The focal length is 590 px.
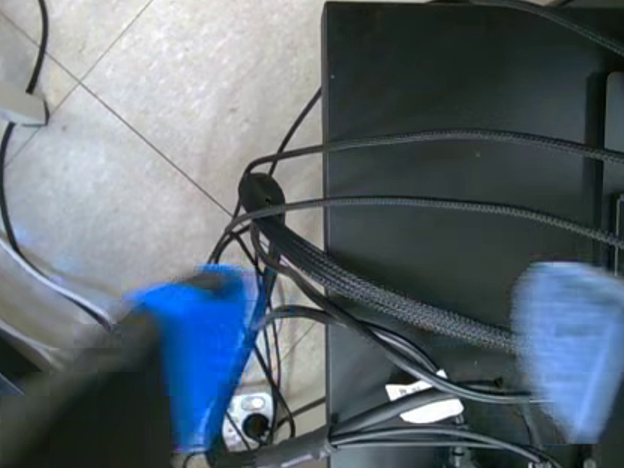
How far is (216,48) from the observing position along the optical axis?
81.2 centimetres

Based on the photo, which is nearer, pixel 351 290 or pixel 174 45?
pixel 351 290

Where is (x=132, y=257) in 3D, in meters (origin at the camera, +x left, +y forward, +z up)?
(0.248, 0.830, -0.033)

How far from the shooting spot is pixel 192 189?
32.52 inches

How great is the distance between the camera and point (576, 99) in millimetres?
334

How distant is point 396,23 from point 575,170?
0.133 m

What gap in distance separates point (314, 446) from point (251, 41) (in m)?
0.617

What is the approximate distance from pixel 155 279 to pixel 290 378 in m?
0.237

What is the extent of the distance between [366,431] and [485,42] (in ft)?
0.748

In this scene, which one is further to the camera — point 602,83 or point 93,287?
point 93,287

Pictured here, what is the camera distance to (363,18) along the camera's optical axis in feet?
1.069

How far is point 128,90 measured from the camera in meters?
0.812

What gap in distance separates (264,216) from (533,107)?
0.549 ft

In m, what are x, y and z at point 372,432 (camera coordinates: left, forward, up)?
(-0.034, 0.324, -0.111)

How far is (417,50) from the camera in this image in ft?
1.076

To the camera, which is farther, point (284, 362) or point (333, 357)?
point (284, 362)

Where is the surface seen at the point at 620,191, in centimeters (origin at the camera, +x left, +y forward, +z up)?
(-17.8, 33.2, 2.5)

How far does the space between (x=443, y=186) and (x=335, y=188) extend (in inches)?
2.43

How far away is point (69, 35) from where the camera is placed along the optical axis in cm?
80.3

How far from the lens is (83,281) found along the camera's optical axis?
0.830 metres

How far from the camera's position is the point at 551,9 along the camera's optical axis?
29.1cm
